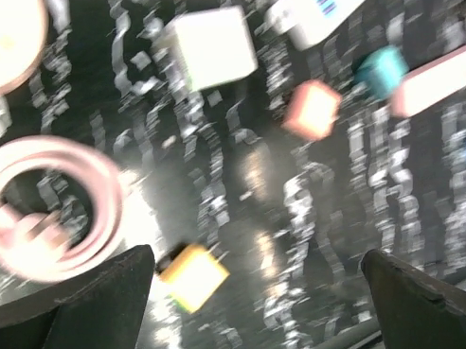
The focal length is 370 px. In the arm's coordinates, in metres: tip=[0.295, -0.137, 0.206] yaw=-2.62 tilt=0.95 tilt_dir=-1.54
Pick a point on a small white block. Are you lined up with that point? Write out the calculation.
Small white block: pixel (210, 43)
Going straight down, the gripper lands at: (135, 219)
Gap right in the image ≈ 0.049 m
Gap up in the image ≈ 0.142 m
Image right, in the arm's axes = (cos(yaw), sin(yaw)) = (cos(-2.62), sin(-2.62)) = (-0.867, -0.498)
Image up, in the arm's axes = (-sin(yaw), cos(yaw)) = (0.498, -0.867)
Move = gap right × image right + gap up × image up = 0.049 × (-0.867, -0.498) + 0.142 × (0.498, -0.867) = (0.028, -0.148) m
New position = tip + move = (0.295, -0.137) + (0.028, -0.148) = (0.323, -0.285) m
Distance to move = √(0.028² + (-0.148)²) = 0.151 m
Lined up (within 0.02 m)? 0.151 ≥ 0.02, so no
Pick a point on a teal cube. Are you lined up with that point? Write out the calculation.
Teal cube: pixel (385, 69)
Going straight down, the gripper lands at: (135, 219)
Gap right in the image ≈ 0.260 m
Gap up in the image ≈ 0.162 m
Image right, in the arm's axes = (cos(yaw), sin(yaw)) = (cos(-2.62), sin(-2.62)) = (-0.867, -0.498)
Image up, in the arm's axes = (-sin(yaw), cos(yaw)) = (0.498, -0.867)
Move = gap right × image right + gap up × image up = 0.260 × (-0.867, -0.498) + 0.162 × (0.498, -0.867) = (-0.145, -0.270) m
New position = tip + move = (0.295, -0.137) + (-0.145, -0.270) = (0.150, -0.407) m
Distance to move = √((-0.145)² + (-0.270)²) = 0.306 m
Lined up (within 0.02 m)? 0.306 ≥ 0.02, so no
